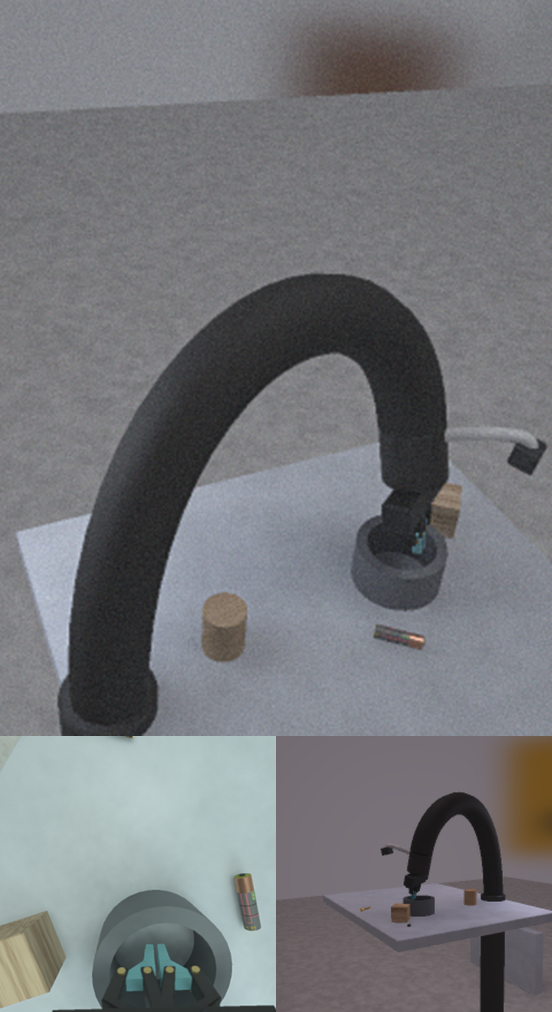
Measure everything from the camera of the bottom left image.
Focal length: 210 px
Need the farther of the battery seen at (247,901) and the cube seen at (13,962) from the camera.
the battery

What's the distance to the spot at (91,899) from the camera position?
18.7cm

Where along the depth axis is the spot at (112,758), counting from the camera?
17.0cm

In this image, is the spot at (65,805) over 7cm away from the camera?
yes

Where along the depth axis is the spot at (190,772), counting from the camera?
17.6cm

Where along the depth axis is the spot at (139,830), counting from the camera?
18.0cm

Give an estimate of the distance between the spot at (112,758) and the cube seen at (13,962).
16.5cm

